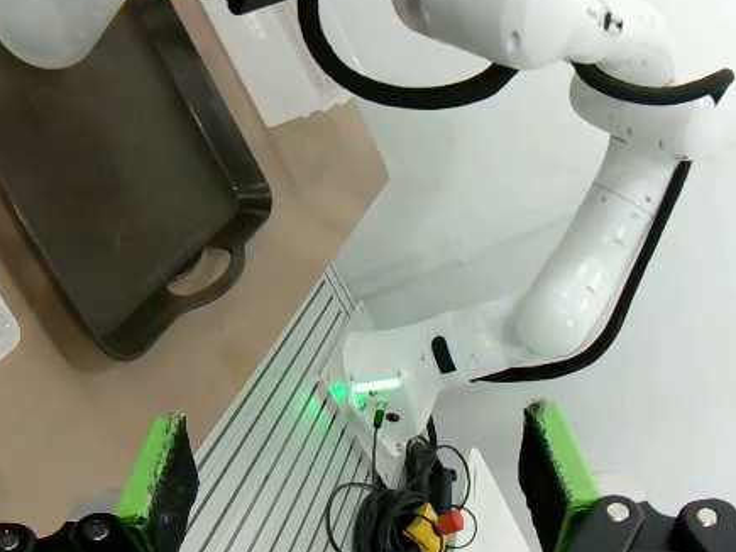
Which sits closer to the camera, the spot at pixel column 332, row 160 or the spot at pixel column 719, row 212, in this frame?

The spot at pixel column 332, row 160.

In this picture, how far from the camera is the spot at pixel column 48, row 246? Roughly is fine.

36 cm.

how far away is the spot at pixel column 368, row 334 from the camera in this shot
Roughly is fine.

100 cm.

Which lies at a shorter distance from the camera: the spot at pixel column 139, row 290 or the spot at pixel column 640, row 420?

The spot at pixel column 139, row 290.

